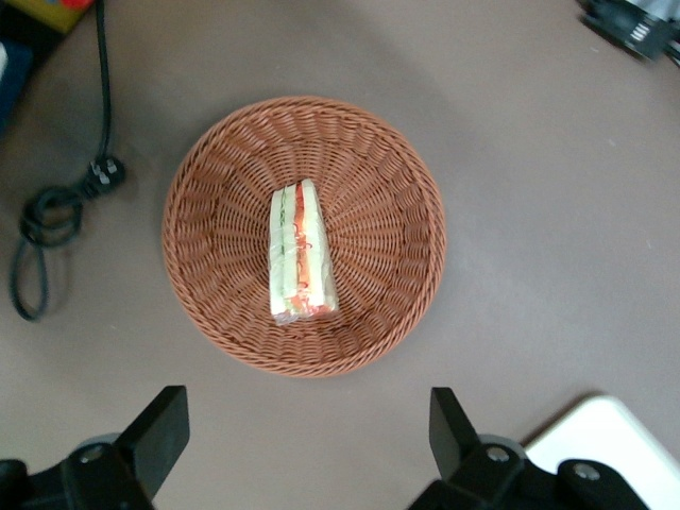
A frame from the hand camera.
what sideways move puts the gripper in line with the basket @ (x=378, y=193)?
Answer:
Right: 5.3 cm
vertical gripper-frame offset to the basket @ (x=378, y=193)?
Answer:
Up: 7.6 cm
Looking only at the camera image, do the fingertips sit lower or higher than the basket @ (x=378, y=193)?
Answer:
Lower
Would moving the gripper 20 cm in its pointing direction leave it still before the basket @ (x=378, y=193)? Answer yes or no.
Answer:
Yes
